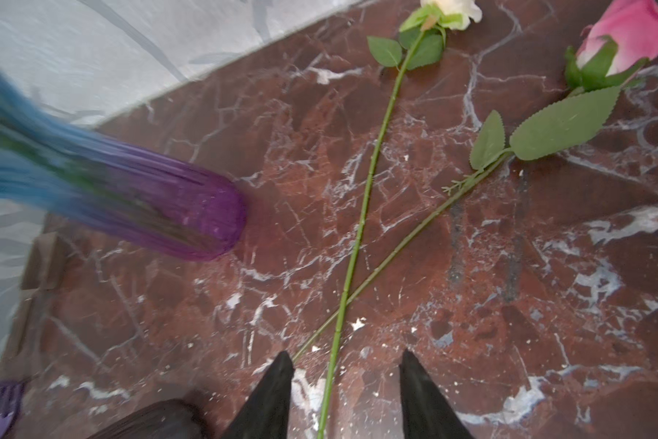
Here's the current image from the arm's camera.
Question: Measuring how far the blue-purple vase at pixel x=160, y=205 is from the pink rose at pixel x=631, y=32, with the tape's end hooked on the blue-purple vase at pixel x=160, y=205, which way does the tape run across the photo: left or right?
Answer: right

Question: To nudge the blue-purple vase at pixel x=160, y=205 with the gripper, which way should the gripper head, left or right, from the camera's view?
Answer: left

Question: If the pink rose at pixel x=631, y=32 slid straight away from the gripper, which way would it move across this image, right or left?
Answer: right

